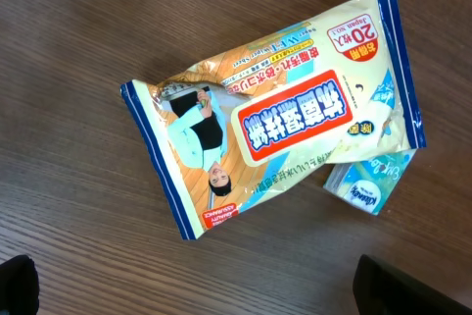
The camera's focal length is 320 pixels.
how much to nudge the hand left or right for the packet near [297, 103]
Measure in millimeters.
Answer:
78 millimeters to the right, roughly.
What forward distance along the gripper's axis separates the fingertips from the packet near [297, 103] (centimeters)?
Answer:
16.7 centimeters forward.
